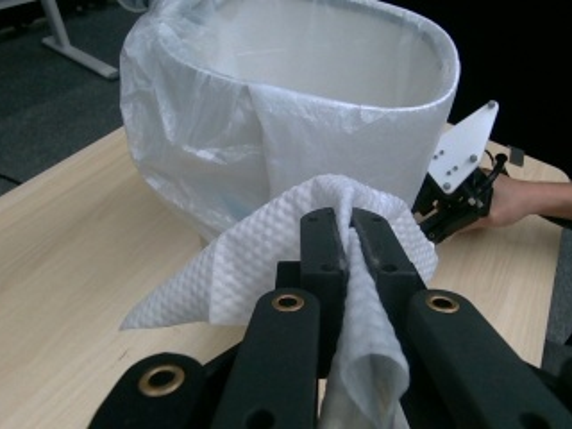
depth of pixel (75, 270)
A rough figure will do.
41 centimetres
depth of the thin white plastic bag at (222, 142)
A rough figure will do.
24 centimetres
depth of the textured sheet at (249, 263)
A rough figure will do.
14 centimetres
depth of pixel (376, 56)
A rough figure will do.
35 centimetres
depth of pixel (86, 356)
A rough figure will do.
35 centimetres
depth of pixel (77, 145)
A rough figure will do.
154 centimetres
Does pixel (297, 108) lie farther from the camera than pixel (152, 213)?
No
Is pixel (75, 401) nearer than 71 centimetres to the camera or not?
Yes
